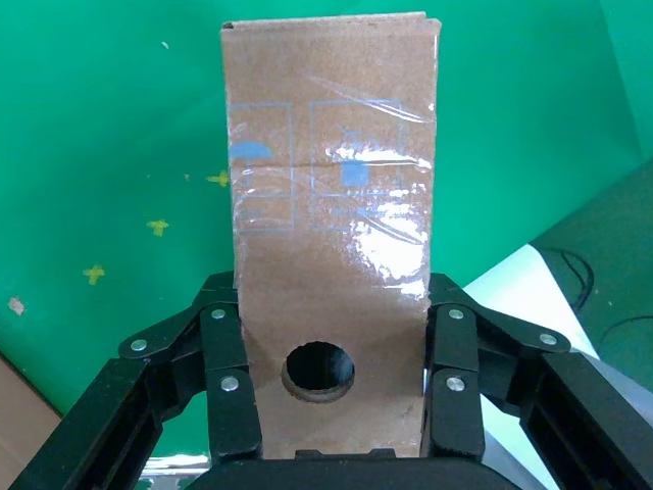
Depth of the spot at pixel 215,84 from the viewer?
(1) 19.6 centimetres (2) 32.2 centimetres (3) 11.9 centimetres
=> 2
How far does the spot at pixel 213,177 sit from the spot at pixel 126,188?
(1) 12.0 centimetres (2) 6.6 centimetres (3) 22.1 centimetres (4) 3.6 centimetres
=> 2
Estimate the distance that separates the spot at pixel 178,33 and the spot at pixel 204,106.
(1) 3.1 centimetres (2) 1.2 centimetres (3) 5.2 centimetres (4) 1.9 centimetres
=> 3
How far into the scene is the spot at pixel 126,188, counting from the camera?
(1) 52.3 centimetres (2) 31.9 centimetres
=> 2
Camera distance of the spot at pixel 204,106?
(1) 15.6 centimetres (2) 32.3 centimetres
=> 2
